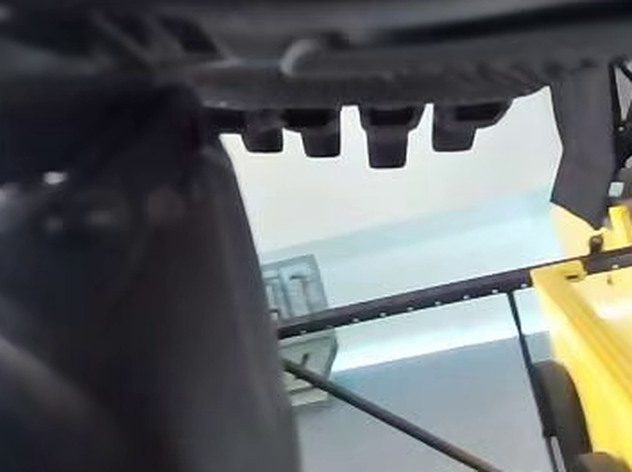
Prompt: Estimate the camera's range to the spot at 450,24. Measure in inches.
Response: approx. 2.4 in

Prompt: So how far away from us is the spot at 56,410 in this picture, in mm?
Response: approx. 49 mm

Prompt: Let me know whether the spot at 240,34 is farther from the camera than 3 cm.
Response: yes

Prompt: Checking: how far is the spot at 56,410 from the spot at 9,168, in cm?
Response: approx. 2.2 cm

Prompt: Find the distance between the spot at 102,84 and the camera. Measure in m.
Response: approx. 0.054 m

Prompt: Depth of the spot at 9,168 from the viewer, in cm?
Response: approx. 4.8 cm

